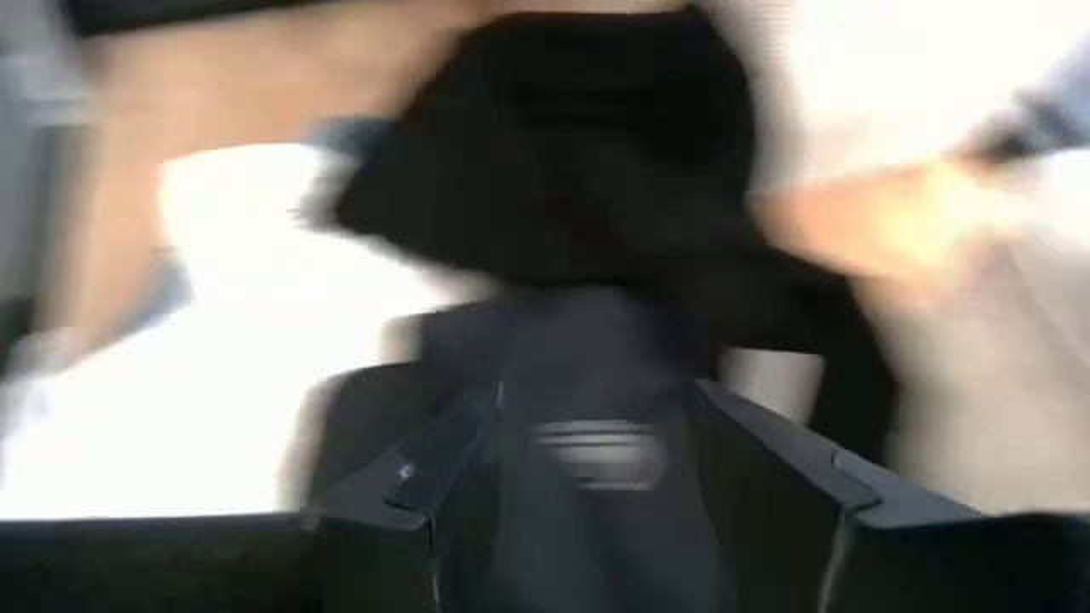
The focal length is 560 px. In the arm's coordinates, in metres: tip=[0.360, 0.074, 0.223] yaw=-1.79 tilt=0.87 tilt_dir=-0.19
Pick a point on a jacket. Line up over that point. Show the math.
Jacket: pixel (579, 188)
Spot straight below the gripper: (595, 520)
Offset right in the image ~ -0.004 m
Offset up in the image ~ 0.153 m
Image right, in the arm's axes = (cos(yaw), sin(yaw)) = (cos(-1.79), sin(-1.79)) = (-0.217, -0.976)
Image up, in the arm's axes = (-sin(yaw), cos(yaw)) = (0.976, -0.217)
Move = offset right * image right + offset up * image up = -0.004 * (-0.217, -0.976) + 0.153 * (0.976, -0.217) = (0.150, -0.029) m
Target = tip + move = (0.360, 0.074) + (0.150, -0.029) = (0.510, 0.045) m
Length of the move = sqrt(0.150**2 + (-0.029)**2) = 0.153 m
Lined up before moving (within 0.02 m)? 0.153 >= 0.02, so no
